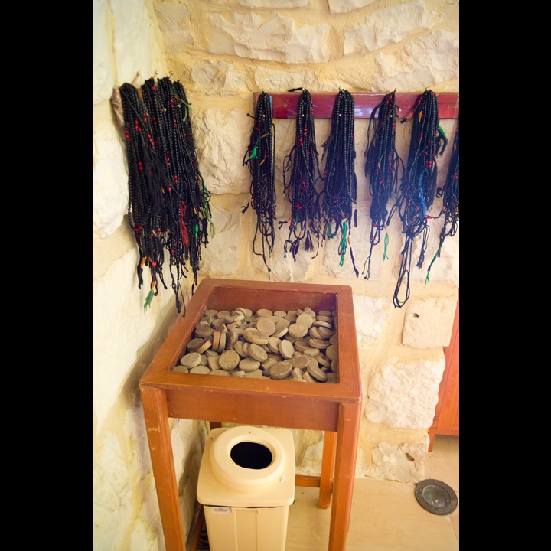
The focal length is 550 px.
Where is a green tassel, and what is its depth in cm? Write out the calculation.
Location: (431, 265)
Edge pixels: (425, 284), (438, 247)
Apparent size = √((438 − 425)² + (284 − 247)²) = 39 px
Real size ≈ 11.7 cm
Distance = focal length × real size ÷ apparent size = 550 × 11.7 ÷ 39 = 165.0 cm
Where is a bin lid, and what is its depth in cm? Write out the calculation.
Location: (251, 490)
Edge pixels: (197, 481), (295, 463)
Apparent size = √((295 − 197)² + (481 − 463)²) = 100 px
Real size ≈ 24.8 cm
Distance = focal length × real size ÷ apparent size = 550 × 24.8 ÷ 100 = 136.4 cm
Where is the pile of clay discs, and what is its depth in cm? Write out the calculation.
Location: (264, 344)
Edge pixels: (186, 346), (336, 344)
Apparent size = √((336 − 186)² + (346 − 344)²) = 150 px
Real size ≈ 36.8 cm
Distance = focal length × real size ÷ apparent size = 550 × 36.8 ÷ 150 = 134.9 cm
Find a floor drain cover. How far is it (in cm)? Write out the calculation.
Location: (435, 497)
Edge pixels: (416, 485), (456, 506)
Apparent size = √((456 − 416)² + (506 − 485)²) = 45 px
Real size ≈ 15.1 cm
Distance = focal length × real size ÷ apparent size = 550 × 15.1 ÷ 45 = 184.6 cm
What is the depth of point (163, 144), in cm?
123.5
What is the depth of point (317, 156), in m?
1.46
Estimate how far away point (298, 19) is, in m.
1.36
